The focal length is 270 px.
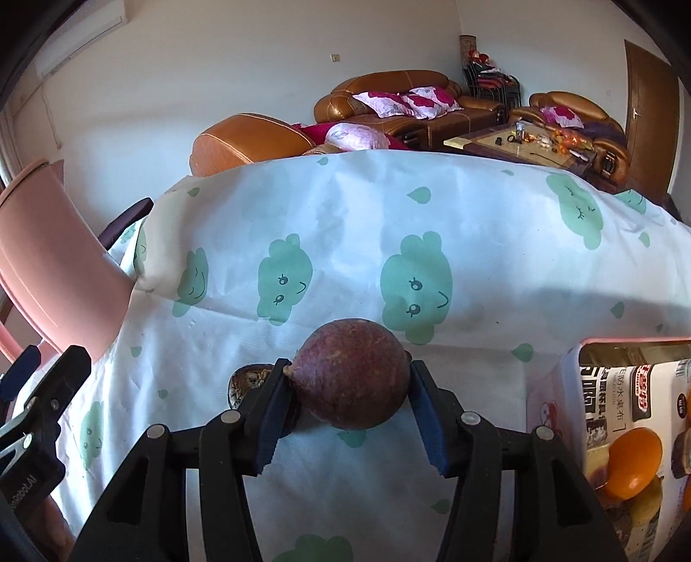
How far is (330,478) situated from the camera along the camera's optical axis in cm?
10.2

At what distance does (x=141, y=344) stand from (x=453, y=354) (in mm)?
239

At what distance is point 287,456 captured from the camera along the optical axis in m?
0.113

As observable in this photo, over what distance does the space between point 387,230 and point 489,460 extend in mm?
135

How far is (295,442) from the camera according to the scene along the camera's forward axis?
0.118 metres

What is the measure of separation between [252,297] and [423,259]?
0.125 metres

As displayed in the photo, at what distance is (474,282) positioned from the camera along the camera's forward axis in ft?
0.469

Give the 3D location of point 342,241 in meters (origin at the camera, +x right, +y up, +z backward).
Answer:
(-0.004, 0.037, -0.171)

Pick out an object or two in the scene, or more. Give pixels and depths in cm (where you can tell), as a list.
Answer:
- orange fruit [635, 461]
- pink-rimmed box [557, 389]: 7.7 cm
- round dark purple fruit [352, 374]: 9.2 cm
- cloud-print tablecloth [346, 242]: 17.0 cm

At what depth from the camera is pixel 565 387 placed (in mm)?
71

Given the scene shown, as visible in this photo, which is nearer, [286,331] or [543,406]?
[543,406]

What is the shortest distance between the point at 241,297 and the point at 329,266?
7.5 centimetres

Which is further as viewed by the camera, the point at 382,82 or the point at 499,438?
the point at 382,82

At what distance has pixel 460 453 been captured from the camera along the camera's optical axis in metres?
0.062

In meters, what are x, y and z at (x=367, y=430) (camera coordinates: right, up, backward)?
(0.009, -0.063, -0.116)

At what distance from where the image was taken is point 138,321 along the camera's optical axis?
19.1cm

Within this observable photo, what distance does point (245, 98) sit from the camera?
1.609m
